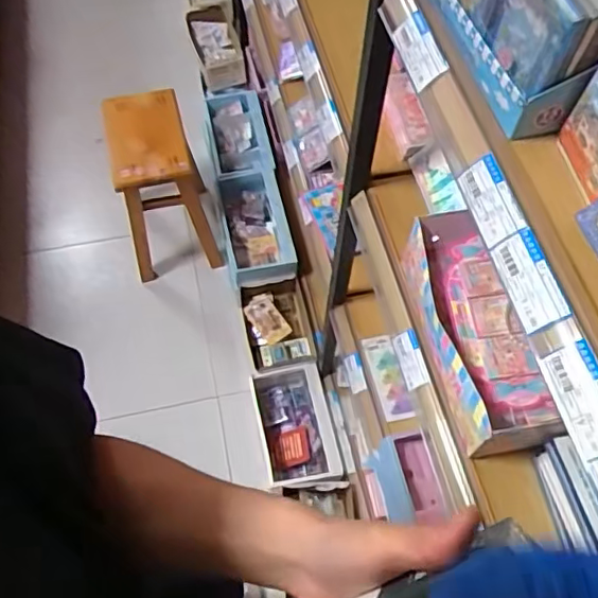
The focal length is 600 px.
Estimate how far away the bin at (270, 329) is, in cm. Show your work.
Endpoints: (269, 284), (287, 364)
Physical size ≈ 23.0 cm
Size in the image = √((287 - 269)² + (364 - 284)²) = 82 px
Depth = focal length · physical size / size in the image = 600 · 23.0 / 82 = 168.3 cm
